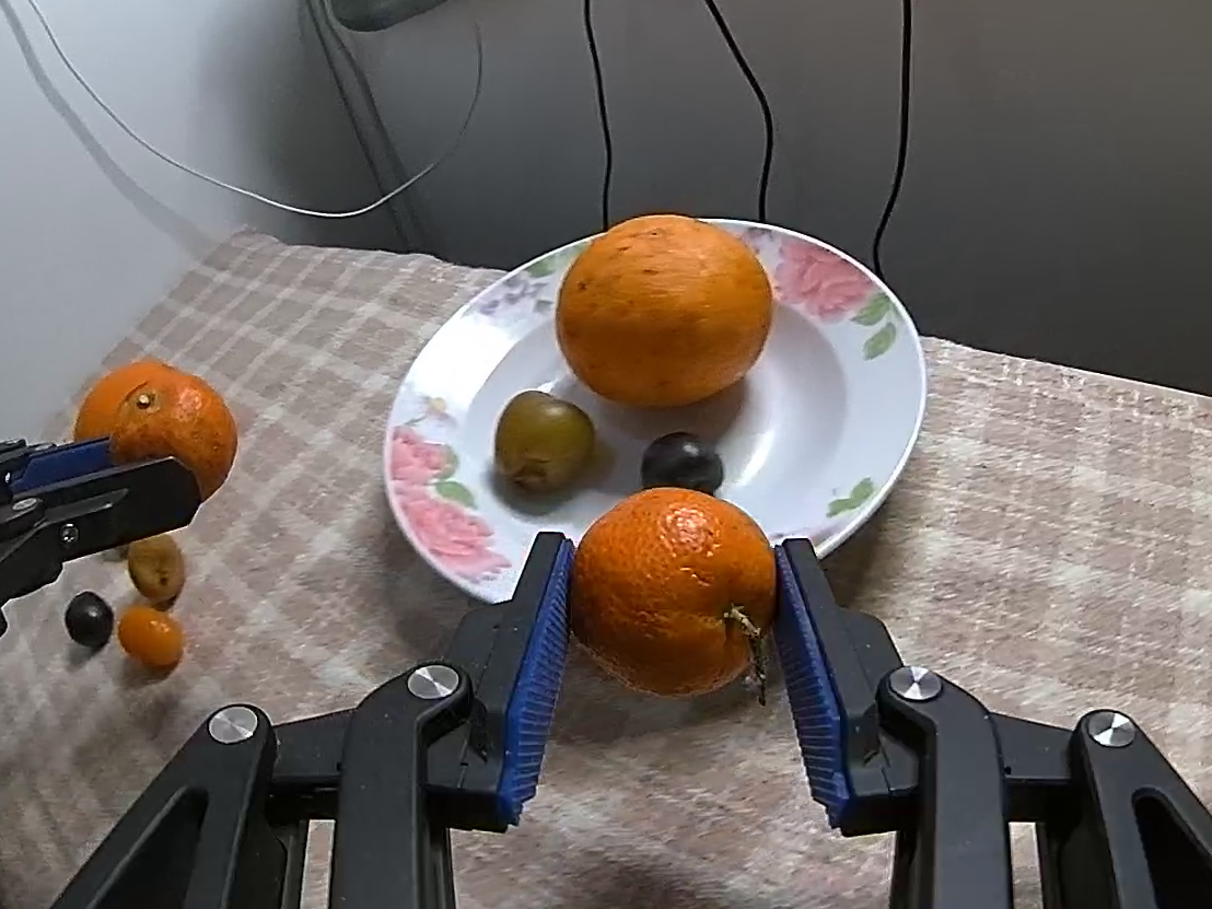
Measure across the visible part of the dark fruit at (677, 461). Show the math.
Actual span ≈ 2.4 cm
Opposite edges: (642, 458), (722, 465)
Span in pixels = sqrt((722 - 642)^2 + (465 - 458)^2) = 80 px
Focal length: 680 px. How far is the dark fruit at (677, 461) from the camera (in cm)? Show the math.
Distance from the camera = focal length * actual span / span in pixels = 680 * 2.4 / 80 = 20.4 cm
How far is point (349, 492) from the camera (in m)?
0.244
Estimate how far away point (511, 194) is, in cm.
51.0
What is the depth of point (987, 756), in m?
0.062
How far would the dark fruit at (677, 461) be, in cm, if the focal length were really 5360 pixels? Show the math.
Distance from the camera = focal length * actual span / span in pixels = 5360 * 2.4 / 80 = 160.8 cm
